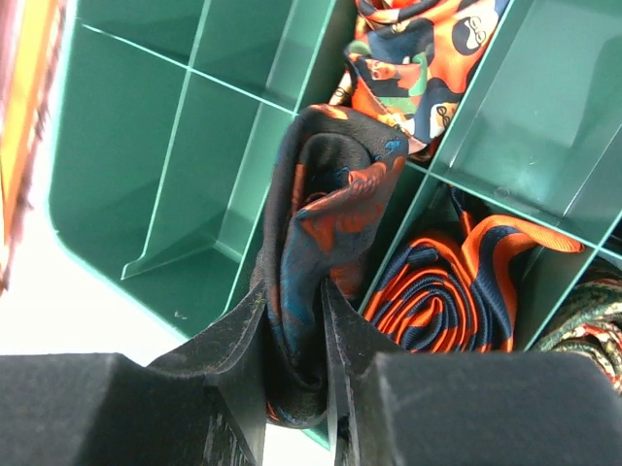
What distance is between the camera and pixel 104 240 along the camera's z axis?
228 mm

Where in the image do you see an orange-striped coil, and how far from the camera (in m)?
(442, 282), 0.176 m

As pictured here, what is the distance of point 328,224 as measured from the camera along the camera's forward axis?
0.404ft

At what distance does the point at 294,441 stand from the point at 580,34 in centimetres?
29.0

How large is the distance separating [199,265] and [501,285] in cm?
17.9

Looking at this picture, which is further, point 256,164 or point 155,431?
point 256,164

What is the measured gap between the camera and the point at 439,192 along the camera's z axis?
20.2cm

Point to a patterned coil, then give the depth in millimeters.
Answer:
[413,58], 173 millimeters

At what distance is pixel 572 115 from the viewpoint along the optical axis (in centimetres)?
17.3

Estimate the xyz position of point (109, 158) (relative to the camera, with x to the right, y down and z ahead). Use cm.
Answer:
(-11.4, -4.3, 21.1)

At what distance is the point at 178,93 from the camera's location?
0.226 m

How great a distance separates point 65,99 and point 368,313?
0.587 feet

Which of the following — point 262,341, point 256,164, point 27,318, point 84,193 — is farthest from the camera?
point 27,318

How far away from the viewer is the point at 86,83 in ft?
0.608

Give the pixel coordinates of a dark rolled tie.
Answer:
[326,194]

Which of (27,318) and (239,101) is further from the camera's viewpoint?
(27,318)

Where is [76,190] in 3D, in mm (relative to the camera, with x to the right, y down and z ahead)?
(-128, -24, 205)

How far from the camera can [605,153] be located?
0.553 feet

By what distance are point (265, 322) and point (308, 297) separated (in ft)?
0.050

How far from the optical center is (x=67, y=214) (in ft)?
0.678
